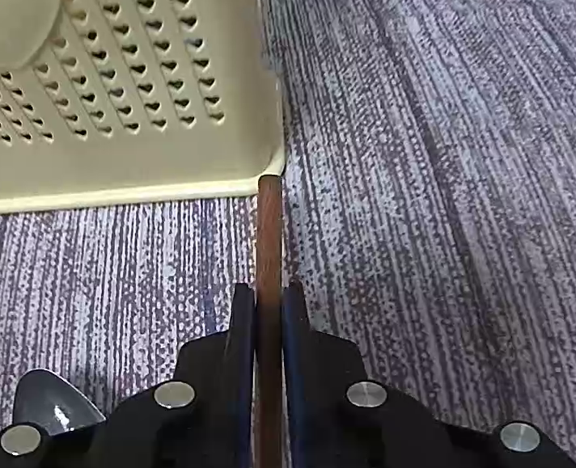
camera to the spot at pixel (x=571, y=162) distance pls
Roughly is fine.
165 mm

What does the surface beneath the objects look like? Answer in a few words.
Streaky grey-purple and white

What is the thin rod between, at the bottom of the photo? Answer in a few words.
The black gripper fingers

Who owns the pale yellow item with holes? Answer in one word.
Unknown

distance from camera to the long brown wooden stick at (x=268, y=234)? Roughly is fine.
137 mm

